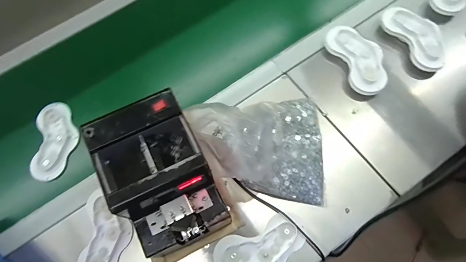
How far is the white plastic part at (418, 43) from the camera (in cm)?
52.0
